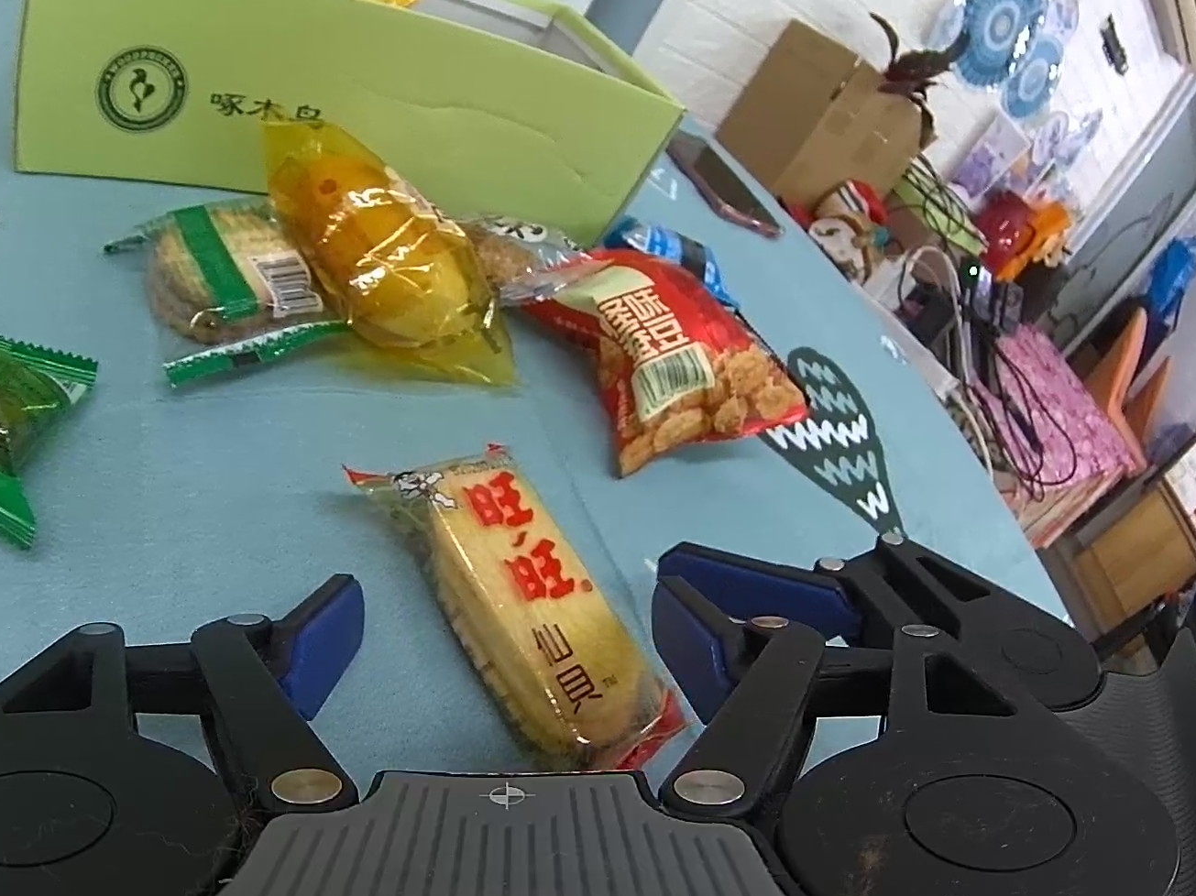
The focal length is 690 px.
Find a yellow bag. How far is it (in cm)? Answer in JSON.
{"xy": [378, 262], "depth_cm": 20.3}
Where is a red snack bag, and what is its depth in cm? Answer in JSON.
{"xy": [672, 358], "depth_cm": 23.5}
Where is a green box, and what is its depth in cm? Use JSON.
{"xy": [337, 102], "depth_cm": 23.6}
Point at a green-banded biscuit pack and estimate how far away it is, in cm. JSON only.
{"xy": [223, 267], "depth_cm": 19.2}
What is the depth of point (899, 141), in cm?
84.4
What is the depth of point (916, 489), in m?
0.353
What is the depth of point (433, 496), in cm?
16.7
